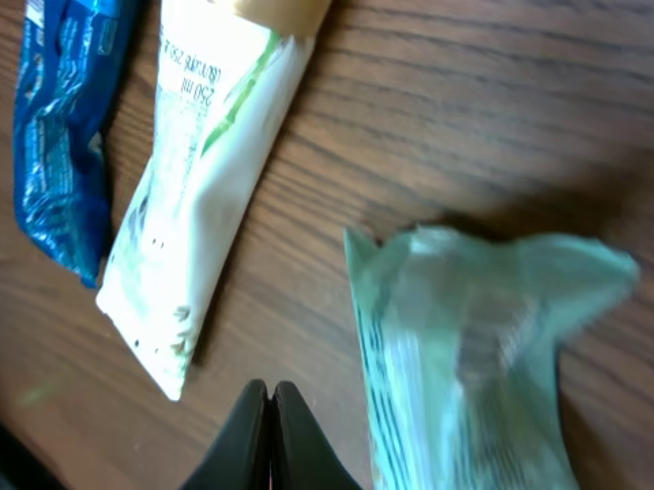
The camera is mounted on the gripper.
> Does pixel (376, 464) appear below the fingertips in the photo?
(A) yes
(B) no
(A) yes
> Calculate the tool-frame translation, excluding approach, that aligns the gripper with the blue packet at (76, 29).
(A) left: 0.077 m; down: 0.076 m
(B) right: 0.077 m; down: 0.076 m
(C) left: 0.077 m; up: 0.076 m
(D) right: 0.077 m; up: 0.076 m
(C) left: 0.077 m; up: 0.076 m
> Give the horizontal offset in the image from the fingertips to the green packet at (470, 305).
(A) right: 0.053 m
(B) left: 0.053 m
(A) right: 0.053 m
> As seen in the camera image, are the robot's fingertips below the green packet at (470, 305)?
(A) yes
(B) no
(A) yes
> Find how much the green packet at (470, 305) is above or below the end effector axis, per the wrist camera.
Up: 0.008 m
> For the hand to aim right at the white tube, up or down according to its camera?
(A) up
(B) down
(A) up
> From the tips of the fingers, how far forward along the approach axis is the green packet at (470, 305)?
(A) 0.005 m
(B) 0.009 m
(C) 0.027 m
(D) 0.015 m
(C) 0.027 m
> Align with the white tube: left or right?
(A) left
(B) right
(A) left
